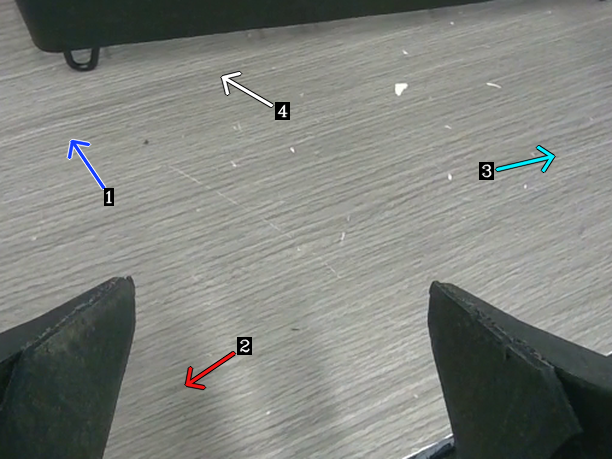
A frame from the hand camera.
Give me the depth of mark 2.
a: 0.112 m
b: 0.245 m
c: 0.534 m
b
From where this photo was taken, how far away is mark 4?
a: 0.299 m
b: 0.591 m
a
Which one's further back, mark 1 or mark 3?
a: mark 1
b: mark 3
b
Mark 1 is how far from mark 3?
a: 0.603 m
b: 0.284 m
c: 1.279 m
b
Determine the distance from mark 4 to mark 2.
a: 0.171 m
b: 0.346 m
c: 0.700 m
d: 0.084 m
a
